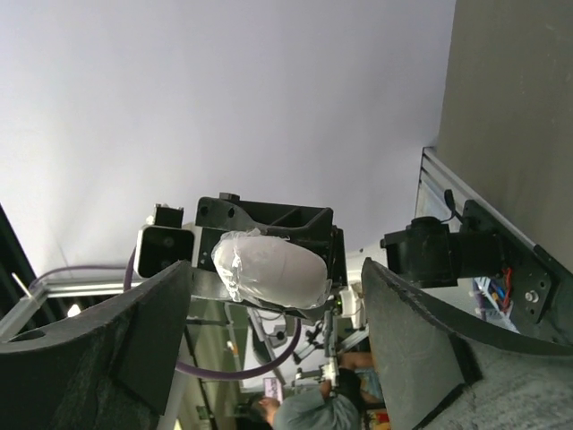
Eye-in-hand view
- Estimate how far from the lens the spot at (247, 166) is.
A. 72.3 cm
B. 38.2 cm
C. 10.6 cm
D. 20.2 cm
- A
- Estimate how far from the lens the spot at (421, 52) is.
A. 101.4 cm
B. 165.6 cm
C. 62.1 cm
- C
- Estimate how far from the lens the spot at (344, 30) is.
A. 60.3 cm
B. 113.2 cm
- A
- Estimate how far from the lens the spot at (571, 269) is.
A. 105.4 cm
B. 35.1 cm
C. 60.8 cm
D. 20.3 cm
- B
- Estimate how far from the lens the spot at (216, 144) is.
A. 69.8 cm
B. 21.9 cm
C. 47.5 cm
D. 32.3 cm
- A
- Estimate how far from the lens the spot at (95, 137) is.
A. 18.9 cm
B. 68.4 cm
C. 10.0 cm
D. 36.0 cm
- B
